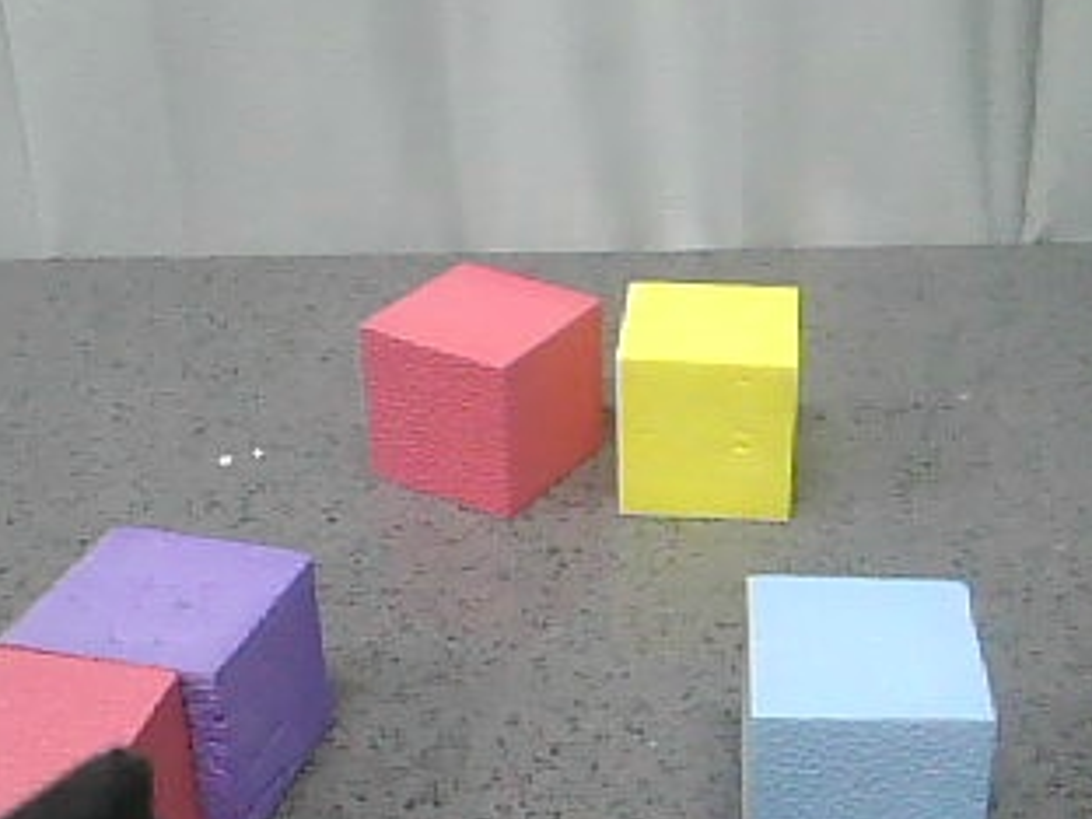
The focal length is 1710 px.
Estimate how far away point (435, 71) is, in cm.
73.8
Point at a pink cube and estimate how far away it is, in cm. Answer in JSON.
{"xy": [481, 369], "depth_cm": 56.2}
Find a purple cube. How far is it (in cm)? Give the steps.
Position in the image: (222, 614)
Opposite edges: (99, 544), (311, 753)
Size in the image = √((311 - 99)² + (753 - 544)²) = 298 px
Real size ≈ 8.0 cm
Distance from the camera = focal length × real size / size in the image = 1710 × 8.0 / 298 = 45.9 cm
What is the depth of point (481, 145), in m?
0.76
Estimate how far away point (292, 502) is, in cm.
59.9
